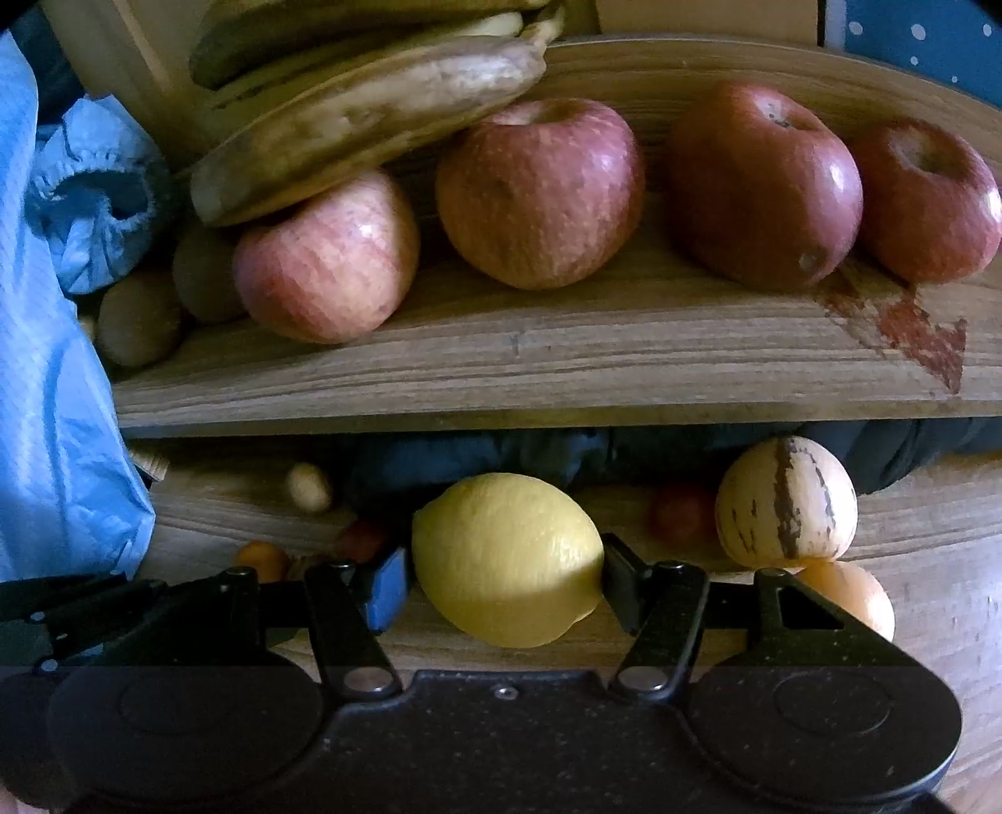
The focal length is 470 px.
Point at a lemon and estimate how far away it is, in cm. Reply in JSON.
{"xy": [506, 552], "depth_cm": 11.4}
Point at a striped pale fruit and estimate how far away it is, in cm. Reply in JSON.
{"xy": [788, 510], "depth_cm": 11.7}
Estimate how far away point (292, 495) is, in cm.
19.3
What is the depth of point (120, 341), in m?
0.173
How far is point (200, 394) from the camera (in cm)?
17.3
